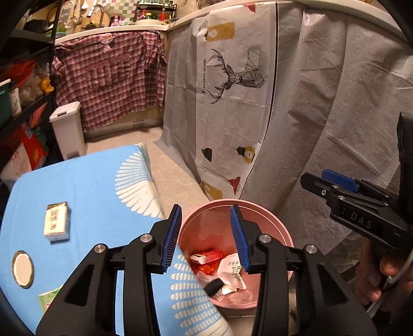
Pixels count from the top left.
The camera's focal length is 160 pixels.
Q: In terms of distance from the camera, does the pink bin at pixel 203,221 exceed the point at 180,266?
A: yes
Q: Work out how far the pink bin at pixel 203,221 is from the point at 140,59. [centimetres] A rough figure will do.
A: 106 cm
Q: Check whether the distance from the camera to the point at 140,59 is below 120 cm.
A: yes
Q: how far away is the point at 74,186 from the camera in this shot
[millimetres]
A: 271 mm
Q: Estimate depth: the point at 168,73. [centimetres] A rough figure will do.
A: 89 cm
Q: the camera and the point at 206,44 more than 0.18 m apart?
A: yes
